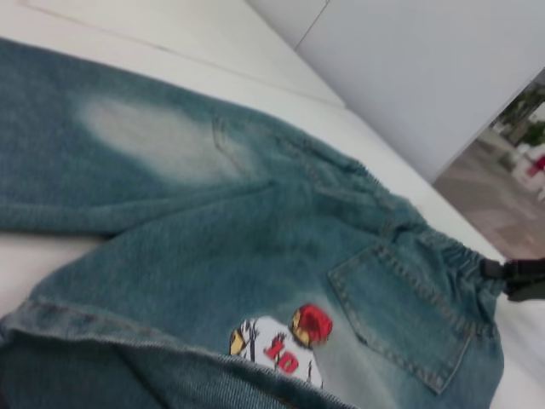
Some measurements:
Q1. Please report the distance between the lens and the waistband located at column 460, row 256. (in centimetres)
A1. 57

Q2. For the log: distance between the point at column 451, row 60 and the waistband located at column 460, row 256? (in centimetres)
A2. 47

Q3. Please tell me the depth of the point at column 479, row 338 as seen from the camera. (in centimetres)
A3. 47

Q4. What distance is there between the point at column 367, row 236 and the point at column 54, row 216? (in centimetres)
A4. 31

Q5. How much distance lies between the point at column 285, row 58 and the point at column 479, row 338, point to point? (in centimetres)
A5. 64

